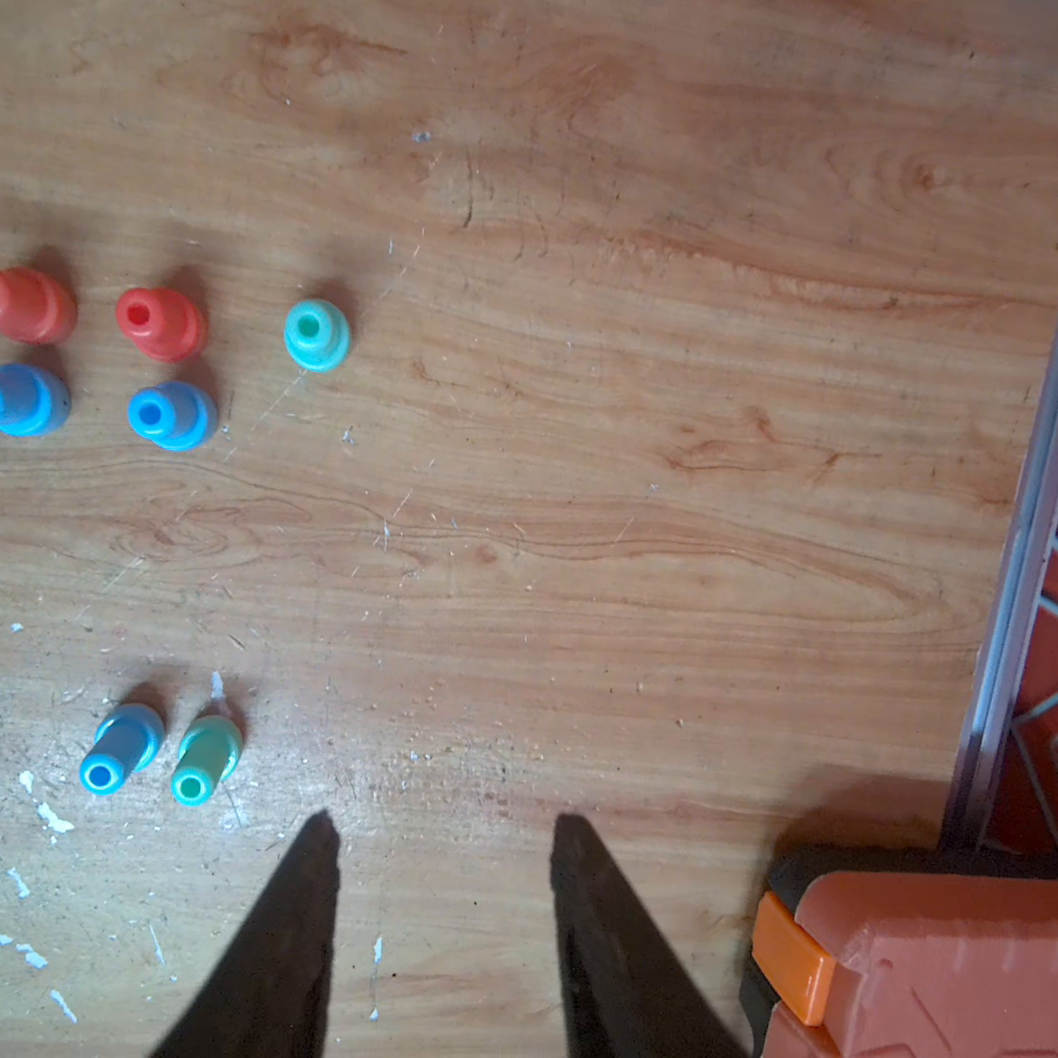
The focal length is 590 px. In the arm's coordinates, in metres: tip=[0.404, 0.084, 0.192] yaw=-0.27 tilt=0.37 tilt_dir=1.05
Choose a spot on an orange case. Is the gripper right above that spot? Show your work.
Orange case: pixel (975, 962)
Spot straight below the gripper: (415, 590)
Offset right in the picture ≈ 0.243 m
Offset up in the picture ≈ -0.147 m
Picture right, in the arm's axes = (cos(yaw), sin(yaw)) = (cos(-0.27), sin(-0.27)) = (0.964, -0.267)
Picture up, in the arm's axes = (-sin(yaw), cos(yaw)) = (0.267, 0.964)
Move = offset right * picture right + offset up * picture up = 0.243 * (0.964, -0.267) + (-0.147) * (0.267, 0.964) = (0.195, -0.207) m
New position = tip + move = (0.404, 0.084) + (0.195, -0.207) = (0.599, -0.123) m
Length of the move = sqrt(0.195^2 + (-0.207)^2) = 0.284 m
Lined up (within 0.02 m)? 0.284 >= 0.02, so no
